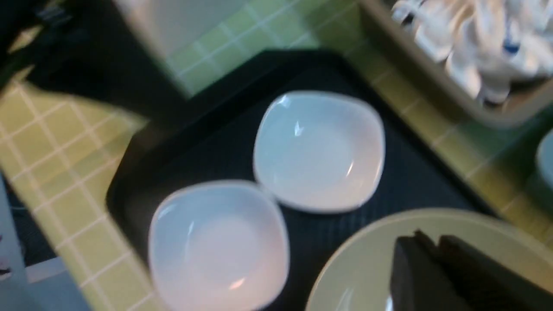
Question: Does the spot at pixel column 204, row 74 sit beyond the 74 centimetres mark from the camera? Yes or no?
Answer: no

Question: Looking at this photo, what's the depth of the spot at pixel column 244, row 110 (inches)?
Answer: about 17.3 inches

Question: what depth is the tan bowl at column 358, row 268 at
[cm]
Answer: about 33.8 centimetres

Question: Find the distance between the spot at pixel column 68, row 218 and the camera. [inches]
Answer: about 16.2 inches

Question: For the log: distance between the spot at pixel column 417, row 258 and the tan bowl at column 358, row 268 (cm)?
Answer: about 25.5 centimetres

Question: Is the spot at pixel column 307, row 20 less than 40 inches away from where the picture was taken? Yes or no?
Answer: yes

